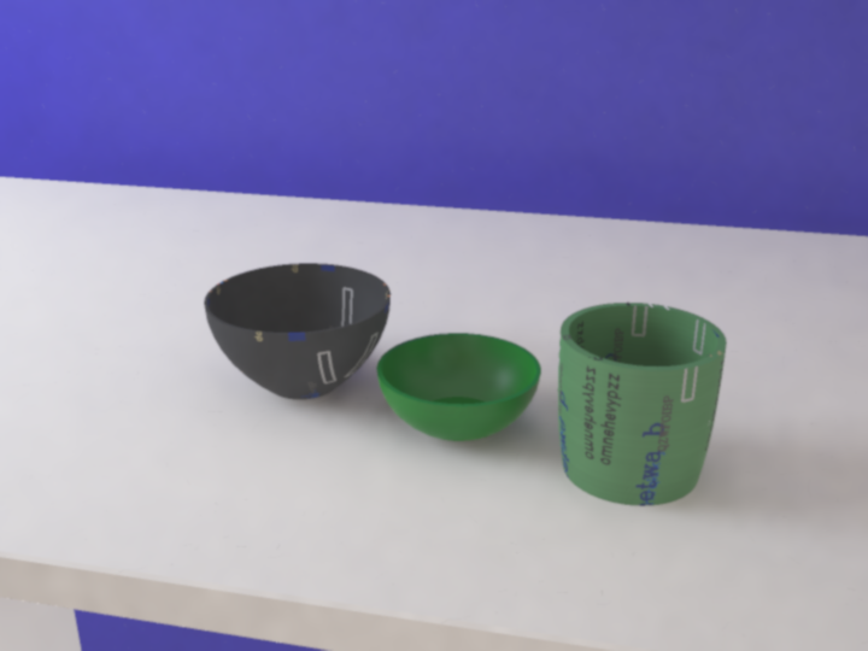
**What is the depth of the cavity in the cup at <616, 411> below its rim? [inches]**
3.2

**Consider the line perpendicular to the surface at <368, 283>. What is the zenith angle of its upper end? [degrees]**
84

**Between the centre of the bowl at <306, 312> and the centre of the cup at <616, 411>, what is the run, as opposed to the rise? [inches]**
8.9

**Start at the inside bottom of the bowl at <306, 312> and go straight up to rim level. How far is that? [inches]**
2.3

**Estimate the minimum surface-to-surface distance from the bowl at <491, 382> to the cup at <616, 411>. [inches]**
0.7

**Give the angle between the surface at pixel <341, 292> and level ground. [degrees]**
73

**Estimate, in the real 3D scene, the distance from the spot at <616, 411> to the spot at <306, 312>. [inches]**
10.5

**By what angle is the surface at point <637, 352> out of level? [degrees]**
88

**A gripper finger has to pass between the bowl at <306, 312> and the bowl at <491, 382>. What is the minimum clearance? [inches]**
0.4

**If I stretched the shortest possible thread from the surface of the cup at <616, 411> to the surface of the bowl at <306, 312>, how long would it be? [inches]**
4.8

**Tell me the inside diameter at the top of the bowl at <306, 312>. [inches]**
4.5

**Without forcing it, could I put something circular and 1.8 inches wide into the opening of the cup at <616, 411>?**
yes

